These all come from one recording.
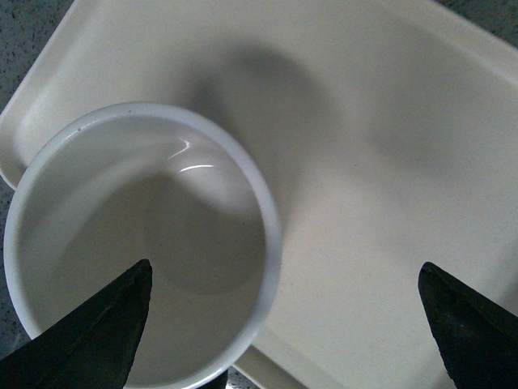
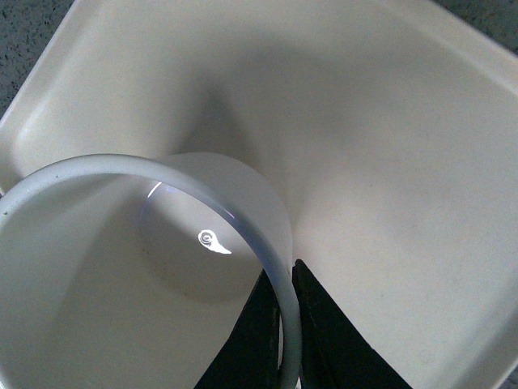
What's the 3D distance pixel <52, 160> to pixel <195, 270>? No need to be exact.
103 millimeters
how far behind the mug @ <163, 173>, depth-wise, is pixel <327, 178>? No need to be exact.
102 millimeters
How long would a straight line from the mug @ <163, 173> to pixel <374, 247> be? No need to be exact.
132 millimeters
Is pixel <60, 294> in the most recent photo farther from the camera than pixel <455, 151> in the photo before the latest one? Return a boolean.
false
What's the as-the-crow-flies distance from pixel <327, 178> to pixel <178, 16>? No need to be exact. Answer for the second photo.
122 millimeters
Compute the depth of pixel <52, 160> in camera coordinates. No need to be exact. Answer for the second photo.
183 millimeters
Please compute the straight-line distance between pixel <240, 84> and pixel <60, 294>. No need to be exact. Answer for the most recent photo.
130 millimeters
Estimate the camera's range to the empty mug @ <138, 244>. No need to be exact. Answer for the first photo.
172 millimeters
